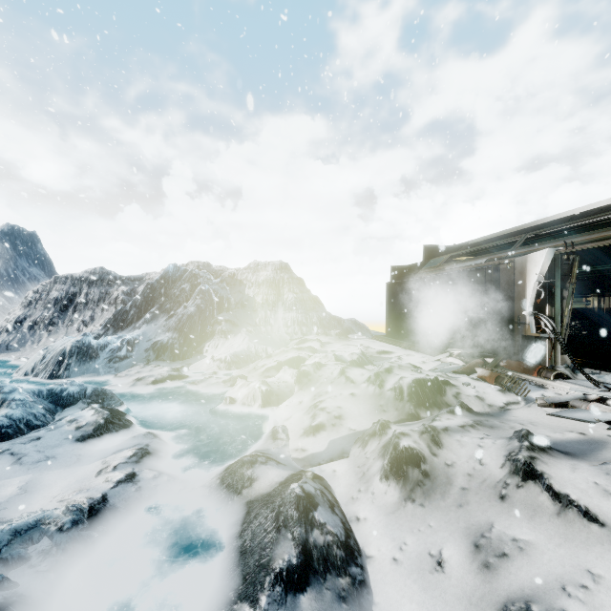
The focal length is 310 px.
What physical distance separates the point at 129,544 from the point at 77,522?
669mm

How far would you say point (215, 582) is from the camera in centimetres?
312

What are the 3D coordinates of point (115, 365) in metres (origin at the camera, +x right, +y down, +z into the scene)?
(-7.61, 2.40, 12.27)

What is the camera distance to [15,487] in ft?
14.6

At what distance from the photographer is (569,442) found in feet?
13.9

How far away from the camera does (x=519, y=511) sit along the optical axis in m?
3.00

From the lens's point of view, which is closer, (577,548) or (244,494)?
(577,548)

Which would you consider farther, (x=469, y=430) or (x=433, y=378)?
(x=433, y=378)

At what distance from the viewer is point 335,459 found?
504 cm

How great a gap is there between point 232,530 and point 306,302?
1523 centimetres

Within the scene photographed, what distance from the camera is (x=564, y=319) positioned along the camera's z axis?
7.02 m

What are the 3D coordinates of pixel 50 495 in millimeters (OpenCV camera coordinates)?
(-3595, 2681, 4301)

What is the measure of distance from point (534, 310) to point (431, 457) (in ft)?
18.9

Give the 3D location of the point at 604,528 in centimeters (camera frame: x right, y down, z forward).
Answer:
(254, 189, 259)

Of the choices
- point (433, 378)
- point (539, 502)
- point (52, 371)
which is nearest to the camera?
point (539, 502)

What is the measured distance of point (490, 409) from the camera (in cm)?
574

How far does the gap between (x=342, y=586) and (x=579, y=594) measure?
1822 mm

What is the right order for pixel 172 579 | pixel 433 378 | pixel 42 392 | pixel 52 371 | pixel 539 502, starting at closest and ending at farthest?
pixel 539 502
pixel 172 579
pixel 433 378
pixel 42 392
pixel 52 371

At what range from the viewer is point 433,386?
608cm

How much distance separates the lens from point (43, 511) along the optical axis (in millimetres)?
3820

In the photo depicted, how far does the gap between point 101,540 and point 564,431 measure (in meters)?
6.44

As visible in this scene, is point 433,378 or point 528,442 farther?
point 433,378

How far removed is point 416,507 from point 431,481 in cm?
35
